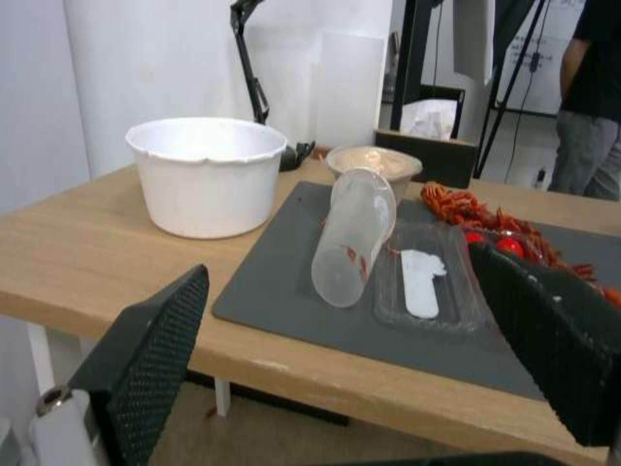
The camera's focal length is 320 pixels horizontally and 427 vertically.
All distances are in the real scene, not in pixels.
Q1. What's the straight distance from point (110, 393) over to point (442, 269)?
A1. Looks like 39.6 centimetres.

Q2. Which is the more faraway one, point (405, 199) or point (442, 269)?
A2. Point (405, 199) lies farther out.

Q3. Check whether the distance from the camera to point (150, 420) exceeds 3.5 centimetres. True or false?
A3. True

Q4. Distance of point (50, 94) from the lens?
A4. That's 87.5 centimetres.

